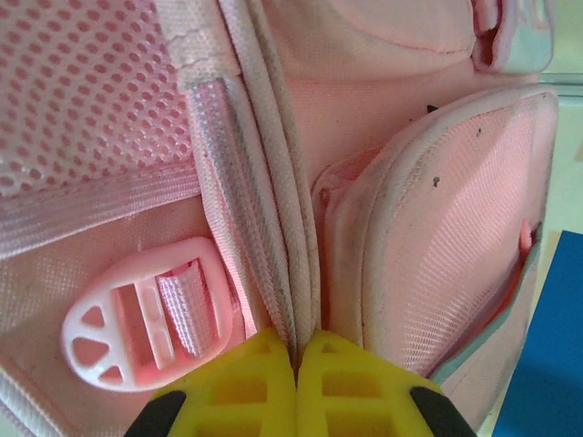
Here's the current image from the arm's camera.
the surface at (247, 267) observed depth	3.4 inches
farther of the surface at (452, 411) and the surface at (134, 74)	the surface at (134, 74)
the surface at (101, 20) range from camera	2.9 inches
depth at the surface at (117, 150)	3.2 inches
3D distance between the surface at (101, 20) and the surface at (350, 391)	3.6 inches
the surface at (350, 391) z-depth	2.8 inches
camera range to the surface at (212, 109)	2.9 inches
